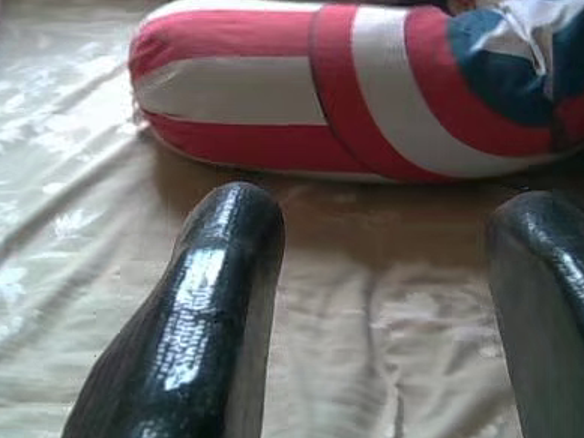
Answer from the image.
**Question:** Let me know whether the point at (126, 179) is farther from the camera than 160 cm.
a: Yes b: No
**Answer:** b

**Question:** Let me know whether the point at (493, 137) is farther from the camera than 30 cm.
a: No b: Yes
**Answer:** b

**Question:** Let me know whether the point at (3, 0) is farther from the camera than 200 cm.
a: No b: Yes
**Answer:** a

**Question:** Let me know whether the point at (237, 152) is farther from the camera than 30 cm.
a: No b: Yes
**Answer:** b

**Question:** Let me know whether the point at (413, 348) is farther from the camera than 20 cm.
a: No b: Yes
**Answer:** b

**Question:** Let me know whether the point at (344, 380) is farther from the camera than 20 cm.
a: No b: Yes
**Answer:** b

